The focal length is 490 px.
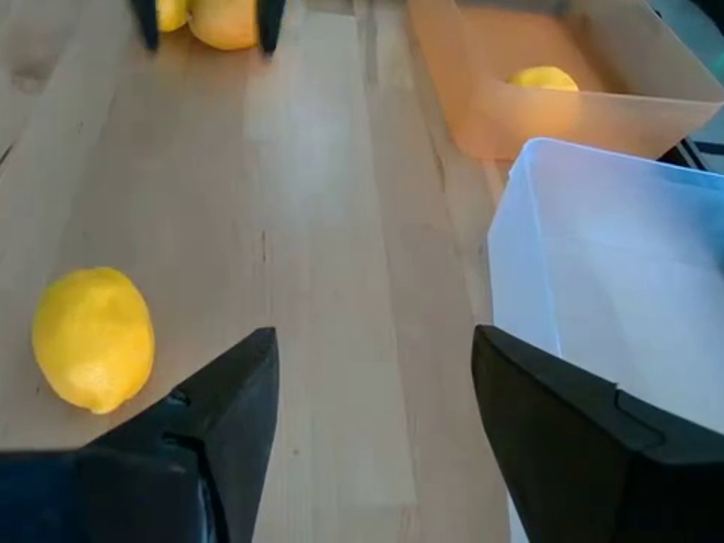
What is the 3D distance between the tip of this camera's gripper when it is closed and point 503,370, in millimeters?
30

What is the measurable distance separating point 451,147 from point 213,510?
35.2 centimetres

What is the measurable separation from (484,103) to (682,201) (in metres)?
0.141

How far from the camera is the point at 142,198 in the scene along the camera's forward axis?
0.954 feet

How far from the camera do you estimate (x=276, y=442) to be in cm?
22.4

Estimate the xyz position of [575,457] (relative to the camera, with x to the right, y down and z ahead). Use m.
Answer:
(0.030, 0.026, 0.071)

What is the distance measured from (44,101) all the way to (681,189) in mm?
425

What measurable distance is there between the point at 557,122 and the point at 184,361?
0.300 m

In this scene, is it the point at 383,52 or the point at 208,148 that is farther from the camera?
the point at 383,52

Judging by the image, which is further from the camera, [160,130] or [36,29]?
[36,29]

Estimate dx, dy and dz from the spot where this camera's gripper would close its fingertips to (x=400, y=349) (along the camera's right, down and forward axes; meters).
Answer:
(0.018, 0.023, 0.158)

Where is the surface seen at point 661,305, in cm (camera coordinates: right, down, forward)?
(18.8, 2.2, 32.4)

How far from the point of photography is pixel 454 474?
234 millimetres

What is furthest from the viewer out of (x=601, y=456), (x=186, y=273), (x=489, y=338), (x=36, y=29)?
(x=36, y=29)

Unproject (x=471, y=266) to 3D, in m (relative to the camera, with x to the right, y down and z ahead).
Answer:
(0.067, -0.003, 0.313)

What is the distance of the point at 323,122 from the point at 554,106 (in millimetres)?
163

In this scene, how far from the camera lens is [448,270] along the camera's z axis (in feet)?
1.006

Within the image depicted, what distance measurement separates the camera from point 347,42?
443 millimetres

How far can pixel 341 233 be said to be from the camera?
12.10 inches

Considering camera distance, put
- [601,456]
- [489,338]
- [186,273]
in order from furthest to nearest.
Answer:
[186,273], [489,338], [601,456]

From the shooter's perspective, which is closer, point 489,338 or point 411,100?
point 489,338

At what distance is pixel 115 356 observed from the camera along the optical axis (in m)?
0.193

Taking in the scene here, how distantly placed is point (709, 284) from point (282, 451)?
0.304 metres

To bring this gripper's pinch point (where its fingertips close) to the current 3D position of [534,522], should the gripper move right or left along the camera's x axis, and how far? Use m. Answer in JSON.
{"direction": "right", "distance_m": 0.026}

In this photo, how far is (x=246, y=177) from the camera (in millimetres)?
319

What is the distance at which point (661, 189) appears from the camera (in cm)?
32.3

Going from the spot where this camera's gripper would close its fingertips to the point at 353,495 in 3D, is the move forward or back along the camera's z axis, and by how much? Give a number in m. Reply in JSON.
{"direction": "forward", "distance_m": 0.109}
